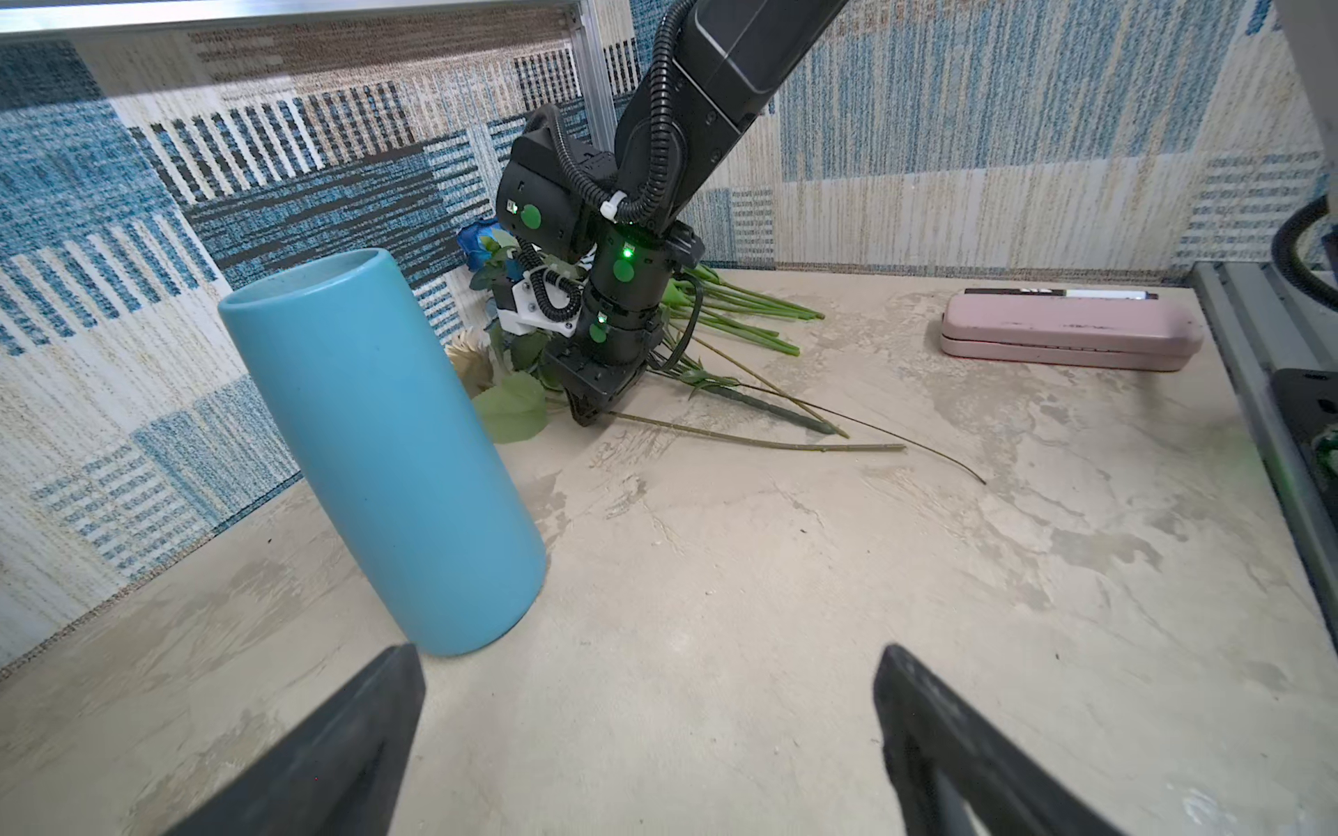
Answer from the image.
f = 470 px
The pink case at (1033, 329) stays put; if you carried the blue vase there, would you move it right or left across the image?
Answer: right
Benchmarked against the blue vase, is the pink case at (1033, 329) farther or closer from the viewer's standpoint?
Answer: farther
